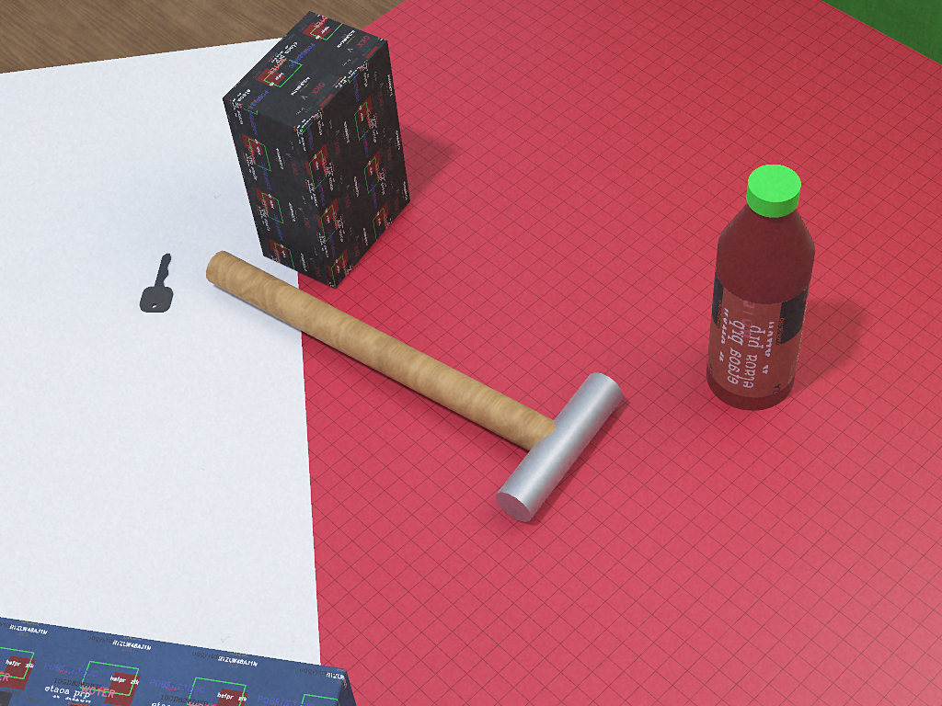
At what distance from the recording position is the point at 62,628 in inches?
30.49

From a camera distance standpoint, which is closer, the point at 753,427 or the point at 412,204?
the point at 753,427

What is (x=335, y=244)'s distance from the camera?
1081mm

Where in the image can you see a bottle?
(760, 294)

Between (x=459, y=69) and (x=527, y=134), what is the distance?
0.310ft

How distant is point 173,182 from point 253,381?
0.209 m

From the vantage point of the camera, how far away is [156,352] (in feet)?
3.553

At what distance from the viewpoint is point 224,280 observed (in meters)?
1.094

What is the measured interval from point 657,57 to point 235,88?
1.256ft

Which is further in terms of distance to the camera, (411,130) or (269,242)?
(411,130)

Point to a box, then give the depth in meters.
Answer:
[320,147], 1.012 meters

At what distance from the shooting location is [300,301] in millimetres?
1069

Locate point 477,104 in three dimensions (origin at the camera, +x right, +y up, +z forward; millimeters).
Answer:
(5, 196, 1217)

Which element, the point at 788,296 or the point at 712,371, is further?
the point at 712,371

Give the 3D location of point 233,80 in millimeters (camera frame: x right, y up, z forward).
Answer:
(-192, 221, 1251)

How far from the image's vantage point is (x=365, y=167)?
3.528 feet

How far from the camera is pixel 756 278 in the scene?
0.918m

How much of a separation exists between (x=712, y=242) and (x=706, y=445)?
0.581 feet

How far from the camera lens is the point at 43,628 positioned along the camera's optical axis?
77.5 cm
